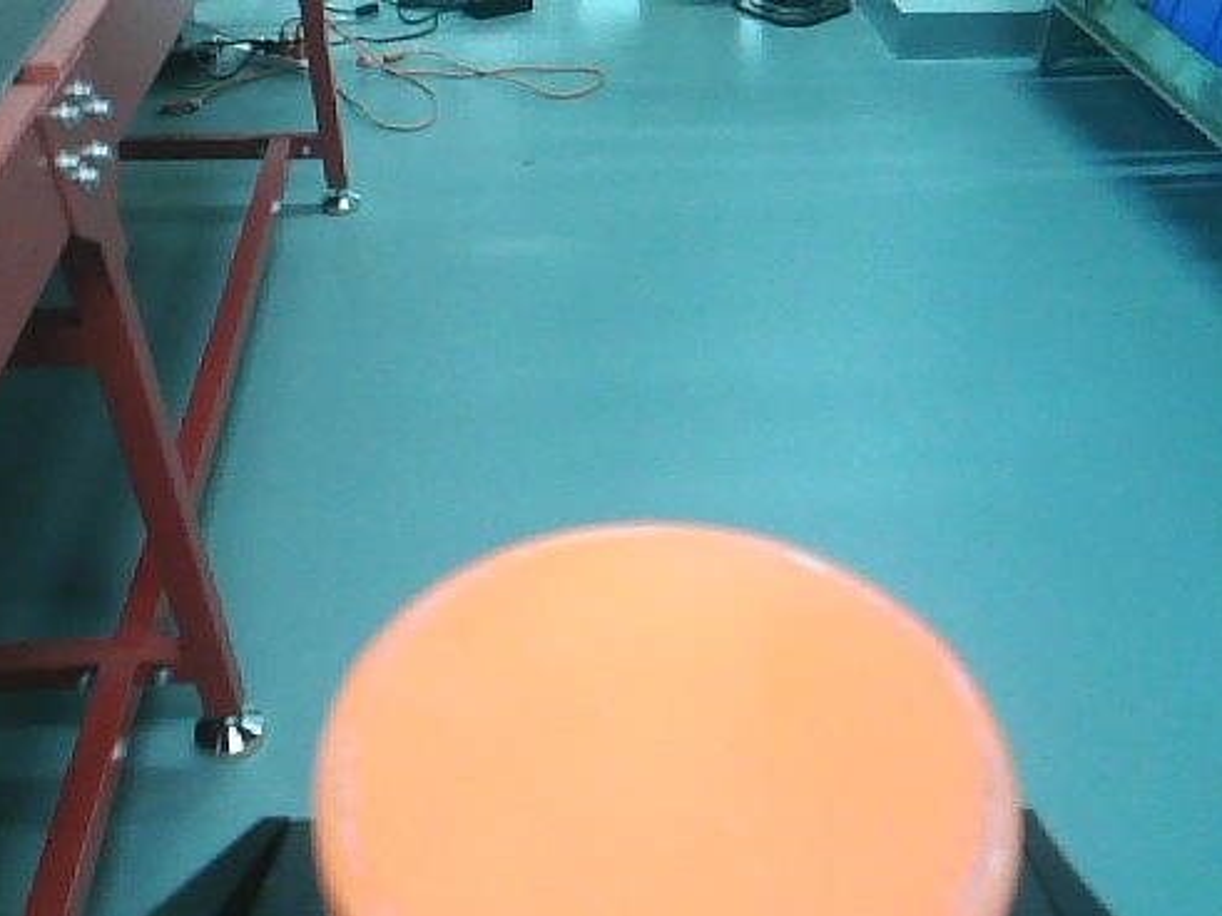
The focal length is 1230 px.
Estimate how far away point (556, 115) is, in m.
2.613
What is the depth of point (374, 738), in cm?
9.0
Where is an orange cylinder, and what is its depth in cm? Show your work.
Location: (668, 810)
Opposite edges: (319, 859), (1016, 859)
Apparent size = 1016 - 319 = 697 px
Real size ≈ 4.7 cm
Distance = focal length × real size / apparent size = 1230 × 4.7 / 697 = 8.3 cm
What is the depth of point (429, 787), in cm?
8.8
